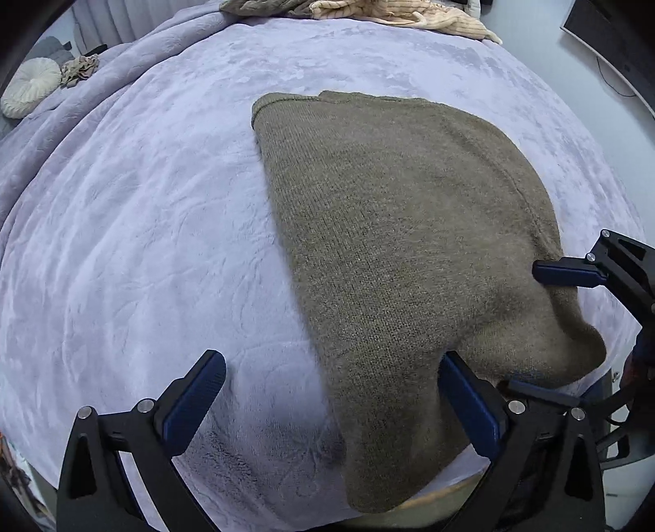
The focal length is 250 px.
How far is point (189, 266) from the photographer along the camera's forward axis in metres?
0.14

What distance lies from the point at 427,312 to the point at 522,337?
0.244 ft

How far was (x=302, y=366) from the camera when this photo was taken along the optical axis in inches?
4.97

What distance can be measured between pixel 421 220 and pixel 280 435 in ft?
0.43

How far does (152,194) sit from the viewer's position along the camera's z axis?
16.6 cm

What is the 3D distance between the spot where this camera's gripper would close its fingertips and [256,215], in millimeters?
95

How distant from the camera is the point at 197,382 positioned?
83 millimetres

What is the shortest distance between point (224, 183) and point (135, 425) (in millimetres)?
168

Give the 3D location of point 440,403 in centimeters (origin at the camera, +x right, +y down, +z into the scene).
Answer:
(5.1, 5.7, 9.8)

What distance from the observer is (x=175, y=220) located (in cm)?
15.6

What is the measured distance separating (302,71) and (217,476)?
16.15 inches

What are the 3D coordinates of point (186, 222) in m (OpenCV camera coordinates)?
(-0.101, -0.040, 0.155)

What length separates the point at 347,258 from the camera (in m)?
0.11

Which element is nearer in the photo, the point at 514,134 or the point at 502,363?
the point at 502,363

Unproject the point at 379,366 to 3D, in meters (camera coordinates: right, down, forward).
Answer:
(0.019, 0.033, 0.091)

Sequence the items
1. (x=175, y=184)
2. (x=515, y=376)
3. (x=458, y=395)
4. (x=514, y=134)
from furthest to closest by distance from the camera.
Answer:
(x=514, y=134)
(x=175, y=184)
(x=515, y=376)
(x=458, y=395)

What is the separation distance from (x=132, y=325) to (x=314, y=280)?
0.13 metres

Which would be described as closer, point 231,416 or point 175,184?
point 231,416

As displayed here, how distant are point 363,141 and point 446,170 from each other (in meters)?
0.06

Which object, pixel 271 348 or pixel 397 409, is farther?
pixel 271 348

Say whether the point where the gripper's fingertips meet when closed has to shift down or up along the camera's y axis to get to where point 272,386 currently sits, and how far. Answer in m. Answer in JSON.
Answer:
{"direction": "down", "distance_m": 0.022}

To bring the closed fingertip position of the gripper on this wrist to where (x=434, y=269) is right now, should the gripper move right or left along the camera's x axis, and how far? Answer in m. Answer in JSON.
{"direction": "right", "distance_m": 0.046}

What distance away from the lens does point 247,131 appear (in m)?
0.19

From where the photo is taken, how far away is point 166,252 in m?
0.15

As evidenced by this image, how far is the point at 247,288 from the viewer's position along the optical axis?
0.14 m

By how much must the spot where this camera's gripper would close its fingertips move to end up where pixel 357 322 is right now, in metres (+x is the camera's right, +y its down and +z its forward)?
(0.011, -0.018, -0.033)

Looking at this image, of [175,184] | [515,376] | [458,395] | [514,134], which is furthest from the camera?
[514,134]
